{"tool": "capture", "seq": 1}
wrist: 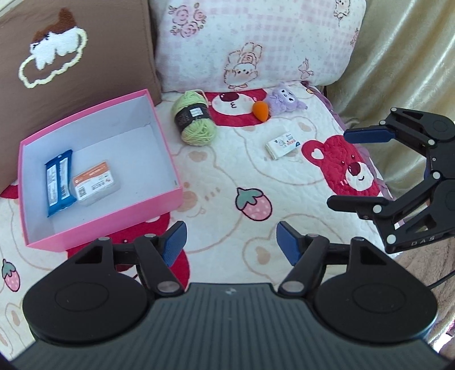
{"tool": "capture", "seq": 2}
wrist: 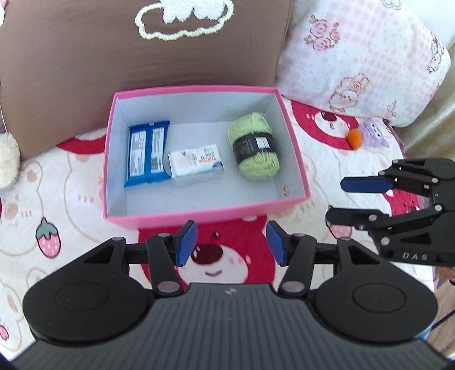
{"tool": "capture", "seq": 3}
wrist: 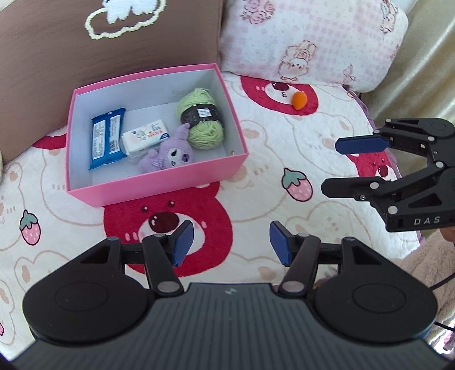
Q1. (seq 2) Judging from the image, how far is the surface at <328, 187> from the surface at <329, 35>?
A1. ~32.4 cm

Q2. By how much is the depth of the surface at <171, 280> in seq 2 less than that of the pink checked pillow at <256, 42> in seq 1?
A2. 37.1 cm

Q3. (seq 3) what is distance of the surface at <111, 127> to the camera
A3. ~37.8 cm

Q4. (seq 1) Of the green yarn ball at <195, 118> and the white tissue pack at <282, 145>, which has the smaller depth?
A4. the green yarn ball

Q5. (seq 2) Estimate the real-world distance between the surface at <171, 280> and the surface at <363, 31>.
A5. ~51.2 cm

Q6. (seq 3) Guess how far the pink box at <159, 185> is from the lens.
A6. ~33.1 cm

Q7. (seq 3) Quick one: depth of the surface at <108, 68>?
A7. ~32.2 cm

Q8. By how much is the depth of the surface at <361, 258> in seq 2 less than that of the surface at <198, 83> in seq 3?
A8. 33.7 cm

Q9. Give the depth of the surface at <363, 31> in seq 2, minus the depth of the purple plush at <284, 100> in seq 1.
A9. -20.9 cm

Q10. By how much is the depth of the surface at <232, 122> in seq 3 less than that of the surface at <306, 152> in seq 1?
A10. 14.1 cm

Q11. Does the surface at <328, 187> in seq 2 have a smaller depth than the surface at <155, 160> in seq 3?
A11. no

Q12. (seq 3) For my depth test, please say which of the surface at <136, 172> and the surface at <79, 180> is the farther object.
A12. the surface at <136, 172>

